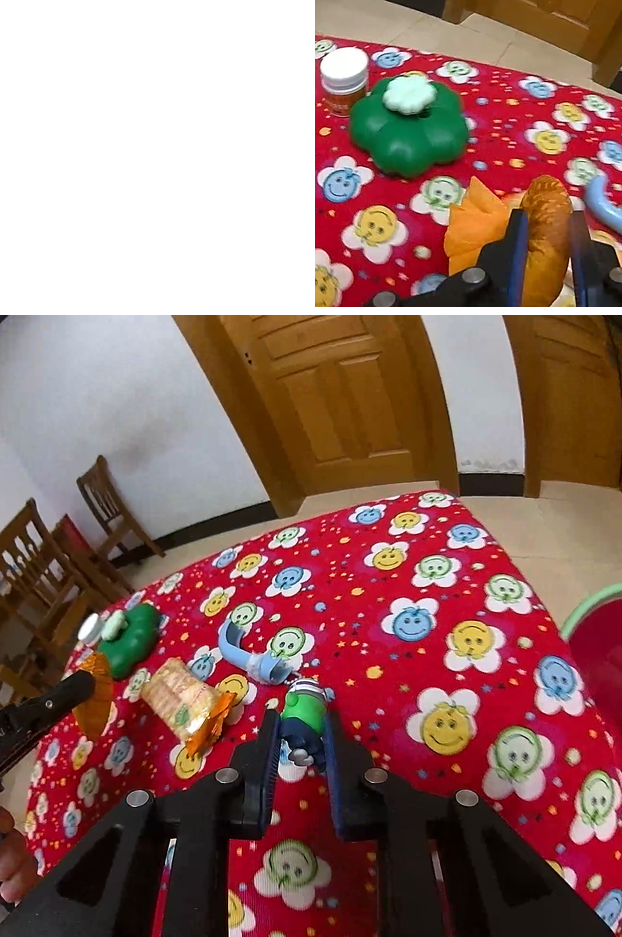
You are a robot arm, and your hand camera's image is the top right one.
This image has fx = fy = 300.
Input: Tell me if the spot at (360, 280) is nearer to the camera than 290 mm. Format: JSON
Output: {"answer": true}
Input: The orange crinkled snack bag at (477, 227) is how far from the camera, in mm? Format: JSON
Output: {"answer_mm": 128}
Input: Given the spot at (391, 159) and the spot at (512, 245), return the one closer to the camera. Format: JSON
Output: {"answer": "spot at (512, 245)"}
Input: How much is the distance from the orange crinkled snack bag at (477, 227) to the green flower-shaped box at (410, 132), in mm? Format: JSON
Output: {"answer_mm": 102}
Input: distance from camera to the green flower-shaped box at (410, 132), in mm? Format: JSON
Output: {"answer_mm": 207}
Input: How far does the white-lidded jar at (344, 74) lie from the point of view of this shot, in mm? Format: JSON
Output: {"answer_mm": 209}
